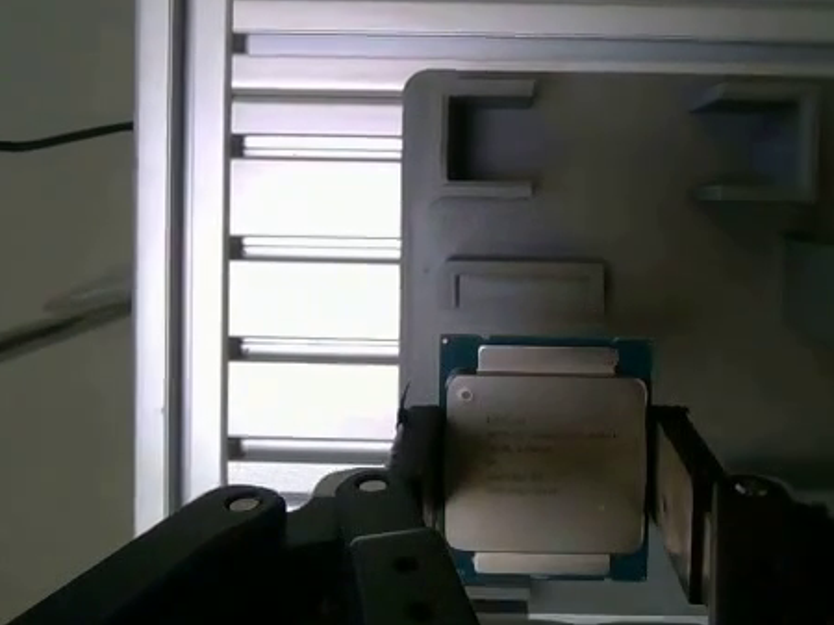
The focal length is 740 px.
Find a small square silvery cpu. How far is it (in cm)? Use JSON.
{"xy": [545, 414], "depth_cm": 15.4}
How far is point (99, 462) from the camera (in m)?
1.13
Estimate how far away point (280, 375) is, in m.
0.29
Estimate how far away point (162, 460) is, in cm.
28.6
